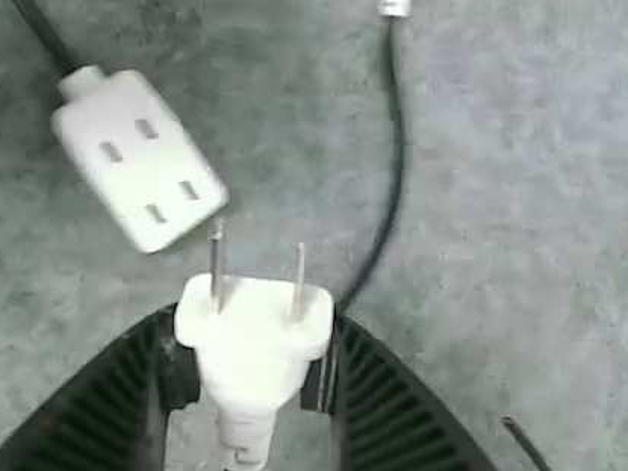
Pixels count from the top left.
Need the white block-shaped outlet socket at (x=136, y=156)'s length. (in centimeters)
5.8 centimeters end to end.
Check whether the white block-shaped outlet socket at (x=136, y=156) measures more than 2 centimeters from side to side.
Yes.
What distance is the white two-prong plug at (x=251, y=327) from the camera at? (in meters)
I'd estimate 0.123 meters.
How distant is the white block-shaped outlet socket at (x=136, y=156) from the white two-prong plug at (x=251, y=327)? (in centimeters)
That's roughly 9.4 centimeters.
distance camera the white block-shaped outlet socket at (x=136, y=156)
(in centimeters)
Roughly 19.9 centimeters.
